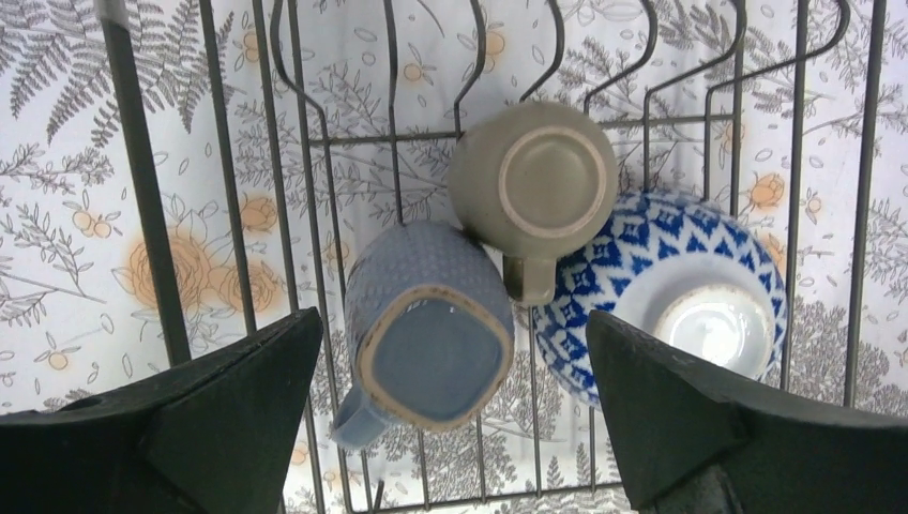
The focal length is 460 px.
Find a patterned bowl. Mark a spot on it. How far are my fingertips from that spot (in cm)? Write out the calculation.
Where the fingertips would meet: at (449, 320), depth ≈ 14.9 cm
Patterned bowl: at (672, 270), depth ≈ 18.2 cm
Forward = object depth - fingertip depth = 18.2 - 14.9 = 3.3 cm
Right of the fingertips ≈ 8.8 cm
Down from the fingertips ≈ -1.5 cm
Distance = √(forward² + right² + down²) = √(3.3² + 8.8² + (-1.5)²) = 9.5 cm
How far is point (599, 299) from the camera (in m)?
0.190
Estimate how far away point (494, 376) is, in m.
0.135
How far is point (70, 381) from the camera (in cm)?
24.4
